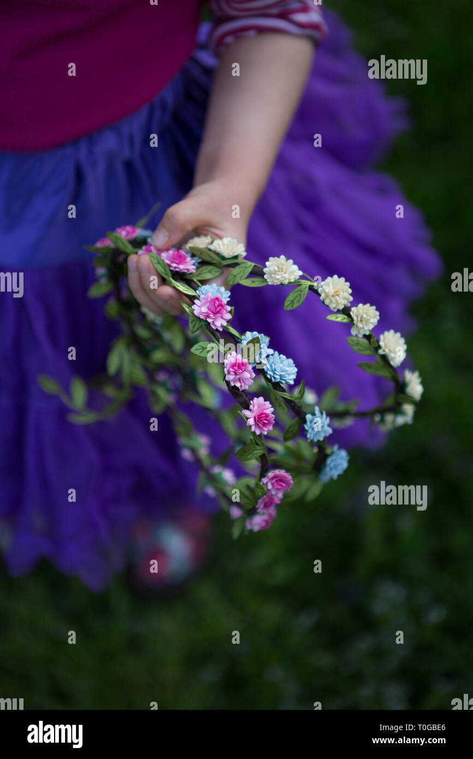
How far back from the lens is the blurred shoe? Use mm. 676
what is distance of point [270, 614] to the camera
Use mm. 652
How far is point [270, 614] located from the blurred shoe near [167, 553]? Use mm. 87
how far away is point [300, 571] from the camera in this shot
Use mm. 681
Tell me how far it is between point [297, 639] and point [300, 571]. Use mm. 55
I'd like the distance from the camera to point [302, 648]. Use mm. 640
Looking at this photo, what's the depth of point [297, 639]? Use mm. 642
